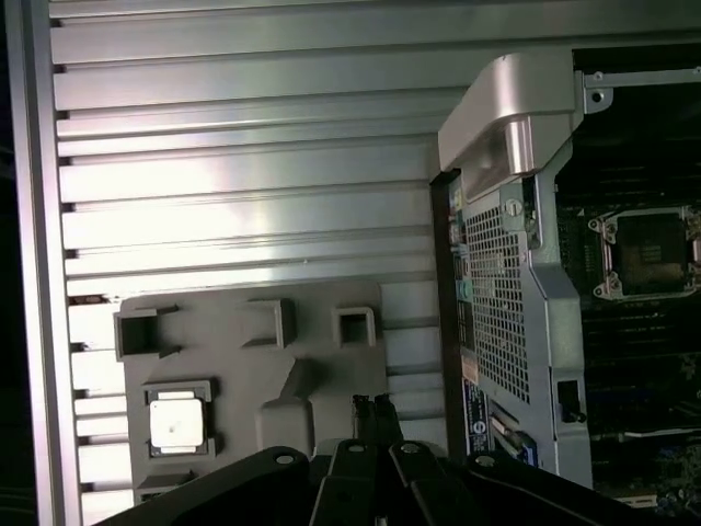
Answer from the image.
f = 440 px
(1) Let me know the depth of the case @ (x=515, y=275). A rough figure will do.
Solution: 24 centimeters
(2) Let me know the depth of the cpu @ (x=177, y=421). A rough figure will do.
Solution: 35 centimeters
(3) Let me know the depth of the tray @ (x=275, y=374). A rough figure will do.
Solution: 36 centimeters
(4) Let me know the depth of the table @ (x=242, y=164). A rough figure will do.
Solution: 37 centimeters
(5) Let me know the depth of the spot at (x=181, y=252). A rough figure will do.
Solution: 37 centimeters
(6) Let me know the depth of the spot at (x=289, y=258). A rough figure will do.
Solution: 37 centimeters
